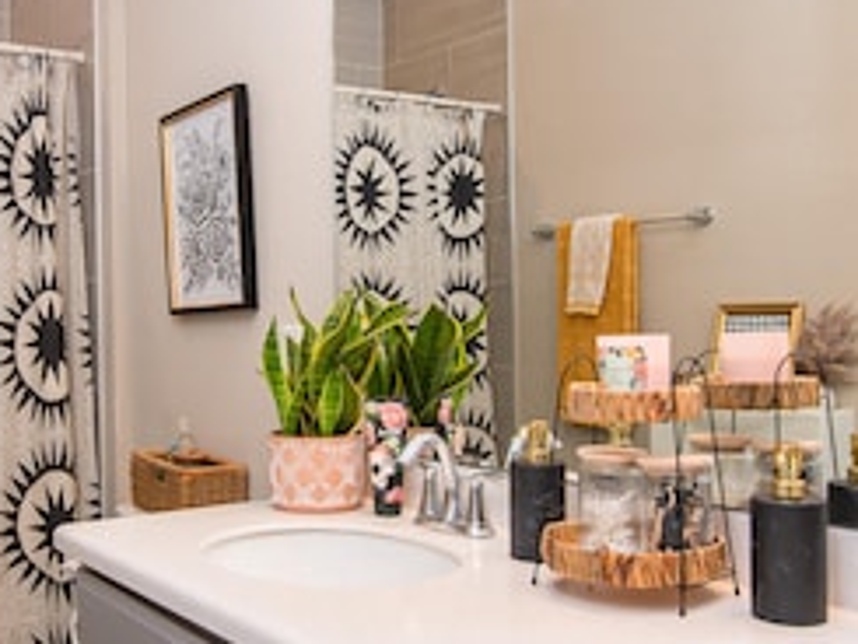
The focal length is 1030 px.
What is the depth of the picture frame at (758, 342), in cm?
120.0
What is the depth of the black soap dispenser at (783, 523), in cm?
104.2
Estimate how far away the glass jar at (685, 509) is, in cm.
115.4
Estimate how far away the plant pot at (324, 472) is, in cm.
175.2
